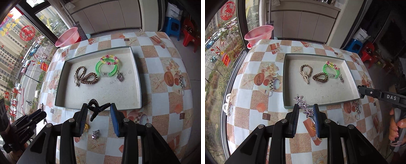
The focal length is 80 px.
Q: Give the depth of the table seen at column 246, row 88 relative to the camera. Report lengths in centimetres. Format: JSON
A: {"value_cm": 21.3}
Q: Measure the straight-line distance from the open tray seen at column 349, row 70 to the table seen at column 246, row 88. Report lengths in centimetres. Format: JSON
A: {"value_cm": 43.5}
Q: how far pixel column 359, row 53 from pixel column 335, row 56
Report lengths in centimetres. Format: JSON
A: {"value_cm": 172.0}
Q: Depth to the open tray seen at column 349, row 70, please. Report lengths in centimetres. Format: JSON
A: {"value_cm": 32.1}
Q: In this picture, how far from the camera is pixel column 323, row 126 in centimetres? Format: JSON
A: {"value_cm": 7.2}
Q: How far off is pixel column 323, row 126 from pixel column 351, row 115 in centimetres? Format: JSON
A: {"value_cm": 25.1}
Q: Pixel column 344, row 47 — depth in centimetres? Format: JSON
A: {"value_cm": 130.2}
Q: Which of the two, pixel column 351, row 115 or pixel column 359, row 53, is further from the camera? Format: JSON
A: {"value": "pixel column 359, row 53"}
